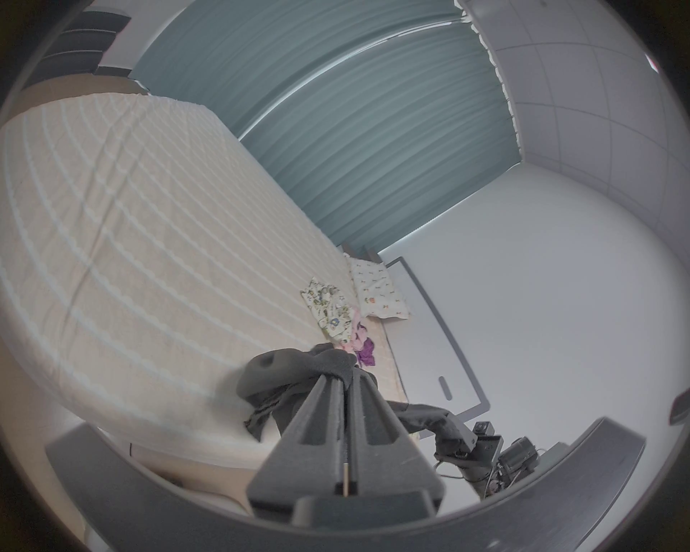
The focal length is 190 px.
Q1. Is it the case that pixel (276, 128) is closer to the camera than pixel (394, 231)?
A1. Yes

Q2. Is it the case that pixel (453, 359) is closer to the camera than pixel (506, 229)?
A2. Yes

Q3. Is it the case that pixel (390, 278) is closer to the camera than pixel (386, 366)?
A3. No

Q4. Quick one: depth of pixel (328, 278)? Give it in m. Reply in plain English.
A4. Pixel (328, 278) sits about 1.10 meters away.

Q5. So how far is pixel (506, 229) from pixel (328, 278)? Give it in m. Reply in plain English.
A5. My estimate is 1.57 meters.

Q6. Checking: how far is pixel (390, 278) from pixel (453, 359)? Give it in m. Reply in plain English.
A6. ~0.88 meters

